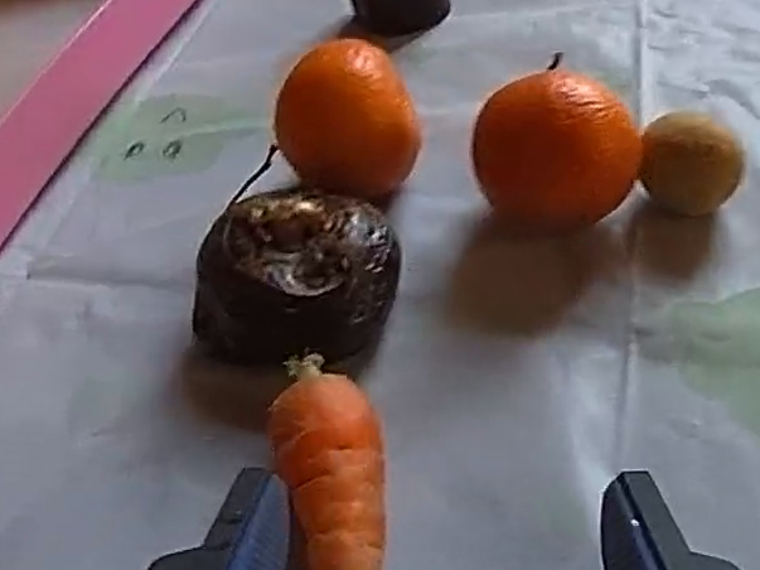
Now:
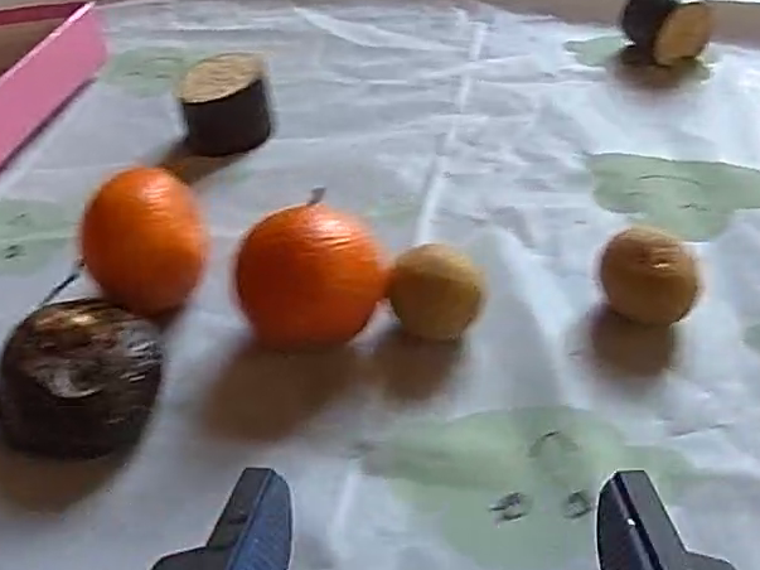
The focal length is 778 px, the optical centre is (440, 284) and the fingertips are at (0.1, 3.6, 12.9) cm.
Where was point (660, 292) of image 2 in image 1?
out of view
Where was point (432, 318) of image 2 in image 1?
[696, 189]
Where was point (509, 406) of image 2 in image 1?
out of view
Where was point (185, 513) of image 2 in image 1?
[442, 420]
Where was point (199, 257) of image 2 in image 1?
[415, 135]
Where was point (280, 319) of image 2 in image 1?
[532, 195]
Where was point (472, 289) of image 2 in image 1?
[734, 157]
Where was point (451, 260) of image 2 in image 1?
[708, 127]
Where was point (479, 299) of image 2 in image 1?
[740, 168]
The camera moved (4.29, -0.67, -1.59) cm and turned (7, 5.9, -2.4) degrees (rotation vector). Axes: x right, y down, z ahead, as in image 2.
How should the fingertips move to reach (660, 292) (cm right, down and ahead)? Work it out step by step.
Same point in image 1: out of view, so can't triangulate
Estimated depth ≈ 19.5 cm
Right of the camera ≈ 5.7 cm
Down from the camera ≈ 0.2 cm
From the fingertips = (right, down, depth) − fingertips = (5.7, 0.2, 19.5) − (0.1, 3.6, 12.9) = (5.6, -3.4, 6.6) cm
If I closed now, would that point be between the fingertips? no
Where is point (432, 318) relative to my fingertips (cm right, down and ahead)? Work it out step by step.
Same point in image 1: (696, 189)
Lens distortion: small
With the camera's turn undone = (696, 189) rotated by (-7, -5.9, 2.4) degrees = (610, 295)
Disparity in x = 610 − 432 = 178 px
Pixels from centre = 610 − 440 = 170 px
Depth = (focal length × move right − pixels from centre × move ahead) ÷ disparity = (778 × 4.29 − 170 × (-1.59)) ÷ 178 = (3337.62 − (-270.3)) ÷ 178 = 3607.92 ÷ 178 = 20.3 cm
Right of the camera = (x − centre x) × depth ÷ focal length = (432 − 440) × 20.3 ÷ 778 = -0.2 cm
Down from the camera = (y − centre y) × depth ÷ focal length = (318 − 284) × 20.3 ÷ 778 = 0.9 cm
From the fingertips = (right, down, depth) − fingertips = (-0.2, 0.9, 20.3) − (0.1, 3.6, 12.9) = (-0.3, -2.7, 7.4) cm
If I closed now, would that point be between the fingertips? no
